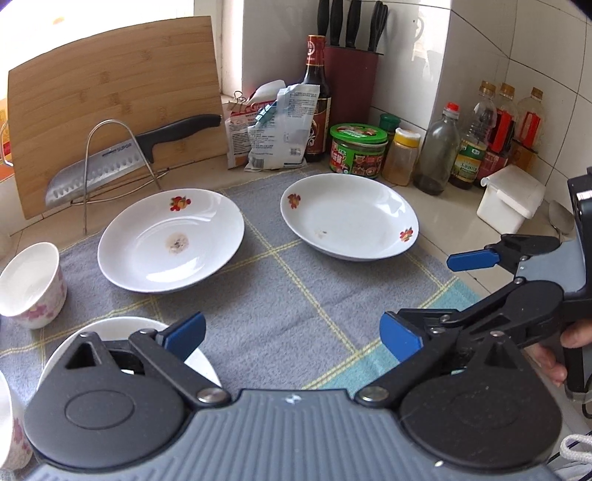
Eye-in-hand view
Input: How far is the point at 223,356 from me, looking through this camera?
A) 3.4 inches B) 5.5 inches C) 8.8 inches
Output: C
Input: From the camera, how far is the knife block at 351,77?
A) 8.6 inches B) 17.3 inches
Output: B
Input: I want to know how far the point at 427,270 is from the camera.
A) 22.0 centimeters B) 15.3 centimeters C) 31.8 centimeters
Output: C
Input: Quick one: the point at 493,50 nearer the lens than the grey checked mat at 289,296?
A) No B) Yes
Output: A
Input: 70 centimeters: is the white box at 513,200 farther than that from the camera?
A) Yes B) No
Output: B
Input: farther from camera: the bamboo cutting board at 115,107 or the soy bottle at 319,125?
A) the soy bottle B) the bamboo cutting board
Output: A
